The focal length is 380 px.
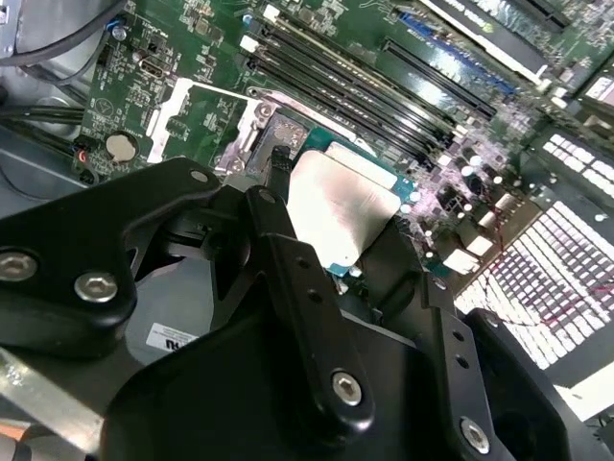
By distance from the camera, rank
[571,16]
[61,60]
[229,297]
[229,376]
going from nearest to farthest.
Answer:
[229,376] < [229,297] < [571,16] < [61,60]

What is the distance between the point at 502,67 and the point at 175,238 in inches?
6.69

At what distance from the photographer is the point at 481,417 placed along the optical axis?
7.1 centimetres

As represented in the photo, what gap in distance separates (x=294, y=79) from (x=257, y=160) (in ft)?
0.204

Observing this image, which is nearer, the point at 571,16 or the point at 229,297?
the point at 229,297

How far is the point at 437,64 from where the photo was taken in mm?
243

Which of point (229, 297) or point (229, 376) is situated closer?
point (229, 376)

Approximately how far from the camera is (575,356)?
19.7 cm

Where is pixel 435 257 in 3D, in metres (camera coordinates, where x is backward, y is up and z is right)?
(-0.327, -0.025, 0.112)

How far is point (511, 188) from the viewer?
0.289 m

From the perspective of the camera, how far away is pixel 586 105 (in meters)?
0.243

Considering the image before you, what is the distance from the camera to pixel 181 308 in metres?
0.244

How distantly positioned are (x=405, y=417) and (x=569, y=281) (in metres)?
0.205

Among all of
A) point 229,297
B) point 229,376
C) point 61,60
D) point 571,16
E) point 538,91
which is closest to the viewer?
point 229,376

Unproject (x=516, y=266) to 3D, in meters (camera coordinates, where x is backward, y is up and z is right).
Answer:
(-0.264, -0.026, 0.148)

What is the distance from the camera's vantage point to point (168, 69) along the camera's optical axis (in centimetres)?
24.5

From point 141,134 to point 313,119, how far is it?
4.81 inches

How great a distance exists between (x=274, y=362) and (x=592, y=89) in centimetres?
29.3

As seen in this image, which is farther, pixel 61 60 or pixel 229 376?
pixel 61 60

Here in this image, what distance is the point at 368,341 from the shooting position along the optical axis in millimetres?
84

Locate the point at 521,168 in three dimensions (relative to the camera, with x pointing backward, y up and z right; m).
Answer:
(-0.283, 0.045, 0.162)

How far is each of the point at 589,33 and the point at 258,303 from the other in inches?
10.86

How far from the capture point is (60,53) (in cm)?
19.1
